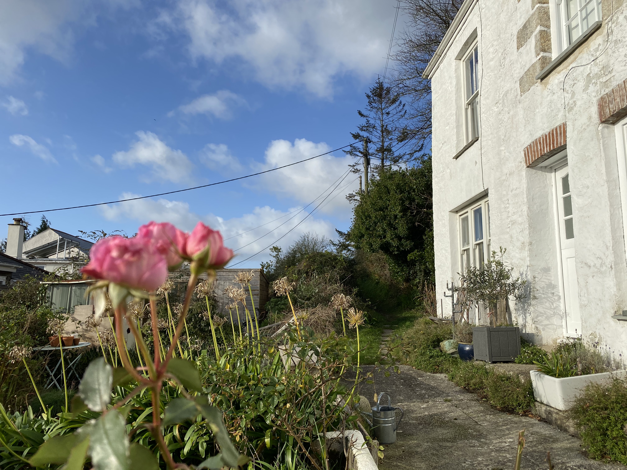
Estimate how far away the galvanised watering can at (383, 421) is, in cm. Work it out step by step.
Endpoints: (363, 411), (393, 442)
True span ≈ 29.7 cm
Apparent span = √((393 − 363)² + (442 − 411)²) = 43 px
Focal length ≈ 400 px
Distance from the camera = focal length × true span / apparent span = 400 × 29.7 / 43 = 276.3 cm
